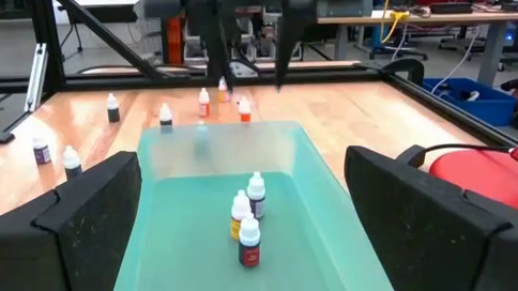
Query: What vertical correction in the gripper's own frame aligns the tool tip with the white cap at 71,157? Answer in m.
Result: down: 0.149
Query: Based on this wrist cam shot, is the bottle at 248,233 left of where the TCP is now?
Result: Nope.
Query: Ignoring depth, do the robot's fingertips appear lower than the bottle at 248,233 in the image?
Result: Nope.
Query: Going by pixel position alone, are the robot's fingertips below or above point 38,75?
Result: Below.
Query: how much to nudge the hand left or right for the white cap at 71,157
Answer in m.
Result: left: 0.175
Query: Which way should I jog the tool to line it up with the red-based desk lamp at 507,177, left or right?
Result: right
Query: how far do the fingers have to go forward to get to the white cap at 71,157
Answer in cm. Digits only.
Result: 25.7
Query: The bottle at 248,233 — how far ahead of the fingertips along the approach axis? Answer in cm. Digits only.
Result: 13.2
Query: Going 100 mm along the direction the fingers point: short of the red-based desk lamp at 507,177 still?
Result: Yep.
